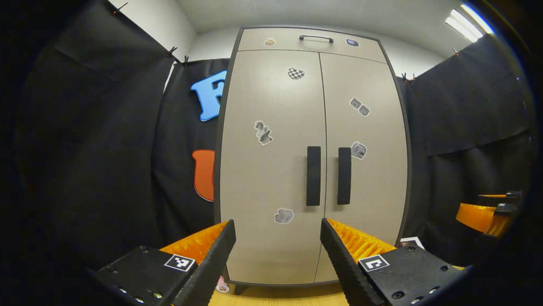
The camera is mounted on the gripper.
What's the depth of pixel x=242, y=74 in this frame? The depth of pixel x=242, y=74 is 41.8 cm.
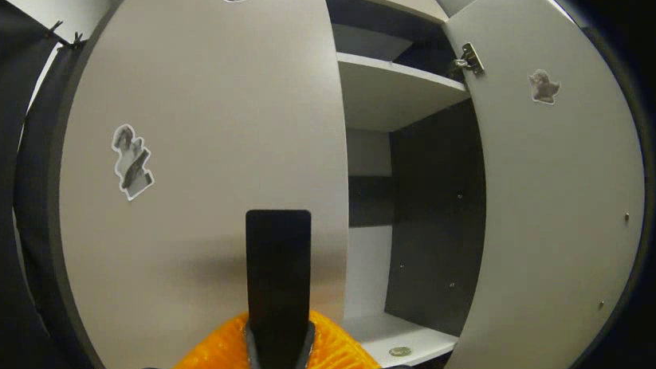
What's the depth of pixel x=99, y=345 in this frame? The depth of pixel x=99, y=345 is 11.4 cm.
